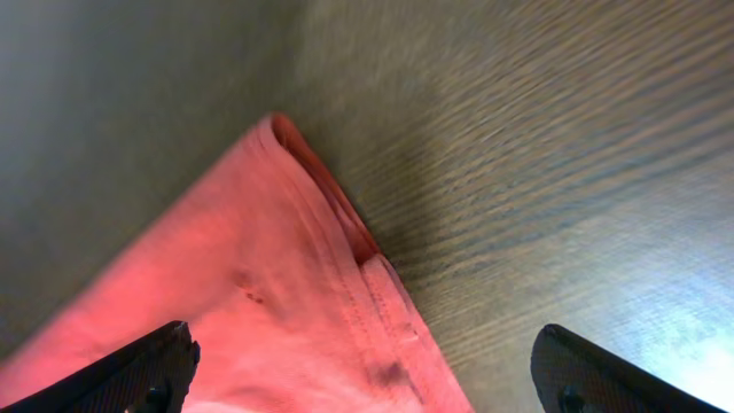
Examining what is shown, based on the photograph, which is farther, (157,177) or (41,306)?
(41,306)

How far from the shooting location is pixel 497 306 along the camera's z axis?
0.154 metres

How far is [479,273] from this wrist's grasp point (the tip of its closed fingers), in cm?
7.8

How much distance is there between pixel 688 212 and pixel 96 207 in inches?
11.39

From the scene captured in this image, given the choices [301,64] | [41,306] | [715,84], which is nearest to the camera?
[715,84]

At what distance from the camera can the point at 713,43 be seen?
0.129m

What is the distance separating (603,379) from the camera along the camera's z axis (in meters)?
0.069

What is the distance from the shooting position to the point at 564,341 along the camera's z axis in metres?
0.082

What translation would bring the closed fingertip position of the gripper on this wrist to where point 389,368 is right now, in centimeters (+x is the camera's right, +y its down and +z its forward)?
(1.2, 3.9, 7.2)

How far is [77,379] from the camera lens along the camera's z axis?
6.3cm

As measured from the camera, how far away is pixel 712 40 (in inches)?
5.08

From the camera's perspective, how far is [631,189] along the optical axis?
0.138m

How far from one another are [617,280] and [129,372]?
0.519ft

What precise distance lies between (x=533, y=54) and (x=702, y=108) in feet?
0.199

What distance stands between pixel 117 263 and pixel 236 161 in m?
0.101

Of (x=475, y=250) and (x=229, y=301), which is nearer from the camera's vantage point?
(x=475, y=250)

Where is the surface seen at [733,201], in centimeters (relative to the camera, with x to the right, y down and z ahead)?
(12.9, -0.1, 12.9)

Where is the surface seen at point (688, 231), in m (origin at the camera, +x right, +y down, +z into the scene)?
(0.118, 0.009, 0.133)

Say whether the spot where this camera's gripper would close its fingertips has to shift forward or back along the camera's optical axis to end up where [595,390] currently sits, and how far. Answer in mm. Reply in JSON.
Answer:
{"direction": "back", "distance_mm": 24}

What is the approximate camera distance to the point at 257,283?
0.184m

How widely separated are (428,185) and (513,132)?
40 millimetres

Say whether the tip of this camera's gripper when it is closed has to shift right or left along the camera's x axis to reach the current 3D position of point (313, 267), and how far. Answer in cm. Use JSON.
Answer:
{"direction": "left", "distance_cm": 2.3}

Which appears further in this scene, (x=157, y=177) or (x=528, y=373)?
(x=157, y=177)

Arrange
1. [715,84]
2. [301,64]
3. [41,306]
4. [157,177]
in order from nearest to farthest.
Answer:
[715,84], [301,64], [157,177], [41,306]

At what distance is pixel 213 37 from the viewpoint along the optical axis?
0.190m

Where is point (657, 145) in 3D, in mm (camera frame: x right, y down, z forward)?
(108, -22, 135)

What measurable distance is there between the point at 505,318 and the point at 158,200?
0.186 m
